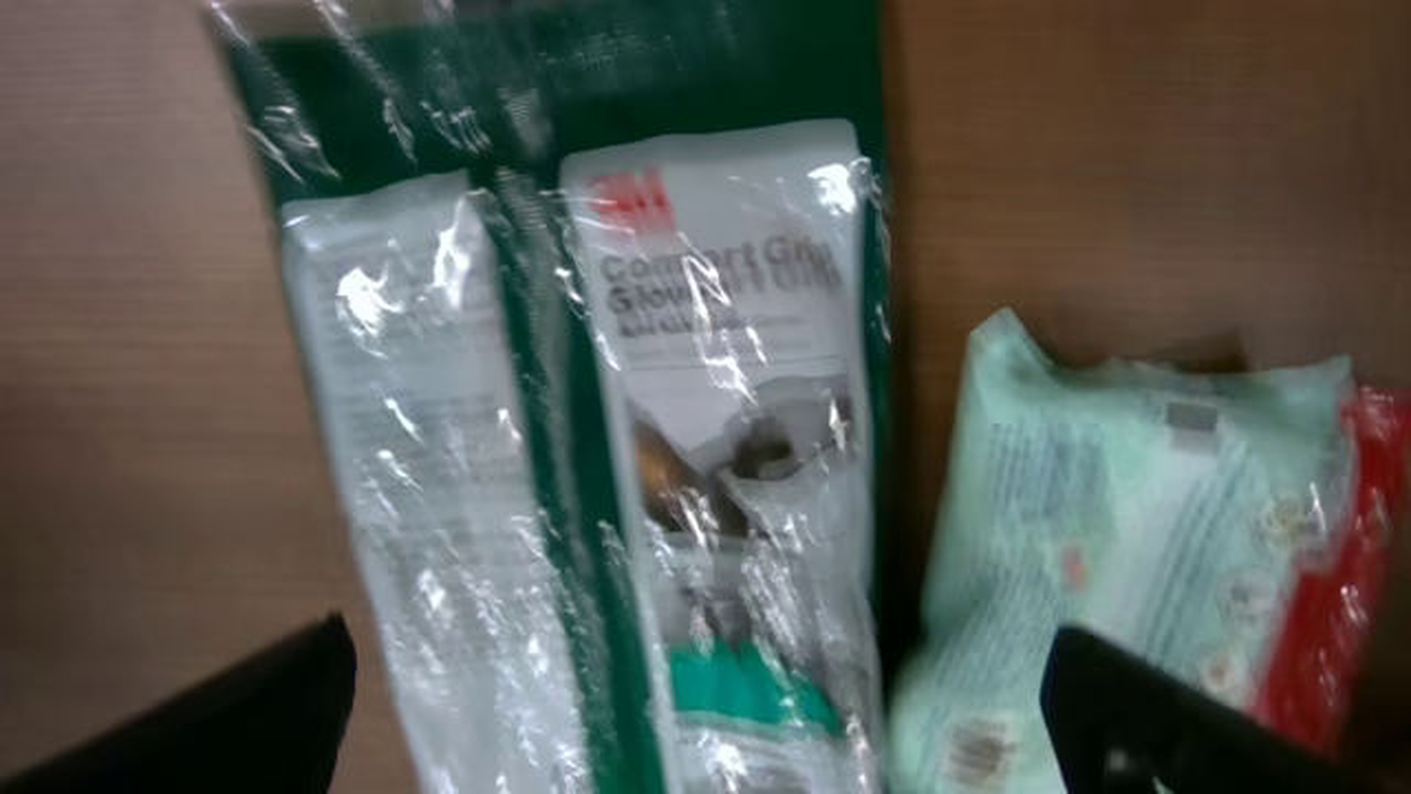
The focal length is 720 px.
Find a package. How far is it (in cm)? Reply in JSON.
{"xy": [662, 398], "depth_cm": 16.0}
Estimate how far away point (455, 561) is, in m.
0.190
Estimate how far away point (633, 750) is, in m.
0.187
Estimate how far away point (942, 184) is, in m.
0.161
